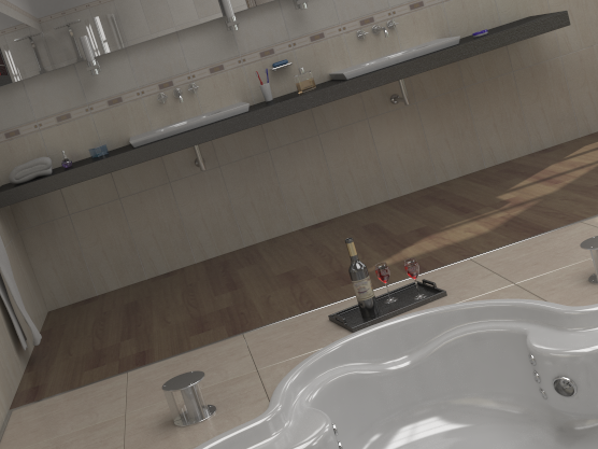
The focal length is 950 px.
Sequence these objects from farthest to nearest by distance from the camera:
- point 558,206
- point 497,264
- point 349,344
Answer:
point 558,206
point 497,264
point 349,344

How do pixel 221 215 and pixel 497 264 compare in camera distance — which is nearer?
pixel 497 264

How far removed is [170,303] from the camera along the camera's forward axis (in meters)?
4.82

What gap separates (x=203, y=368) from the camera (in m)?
3.64

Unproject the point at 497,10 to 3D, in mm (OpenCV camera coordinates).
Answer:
(1151, -1245, 5649)

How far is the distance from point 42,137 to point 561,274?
3.08m

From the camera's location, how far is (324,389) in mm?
3271

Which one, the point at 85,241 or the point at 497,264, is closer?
the point at 497,264

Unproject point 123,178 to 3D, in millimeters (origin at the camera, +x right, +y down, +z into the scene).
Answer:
(-1011, -266, 5435)

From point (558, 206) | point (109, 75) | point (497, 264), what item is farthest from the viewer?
point (109, 75)

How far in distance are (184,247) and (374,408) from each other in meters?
2.39

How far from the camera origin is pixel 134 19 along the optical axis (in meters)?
5.24

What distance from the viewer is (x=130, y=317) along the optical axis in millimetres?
4777

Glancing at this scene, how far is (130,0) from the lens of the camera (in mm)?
5215

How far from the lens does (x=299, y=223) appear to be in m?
5.64

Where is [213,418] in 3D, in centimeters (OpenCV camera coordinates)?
(-28, 64, 311)

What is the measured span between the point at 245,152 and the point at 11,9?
1519 mm

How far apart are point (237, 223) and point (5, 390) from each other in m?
2.01

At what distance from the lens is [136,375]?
12.5 feet

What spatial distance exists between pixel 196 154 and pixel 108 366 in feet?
5.16

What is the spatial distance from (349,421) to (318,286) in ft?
3.39

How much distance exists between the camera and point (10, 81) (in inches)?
204
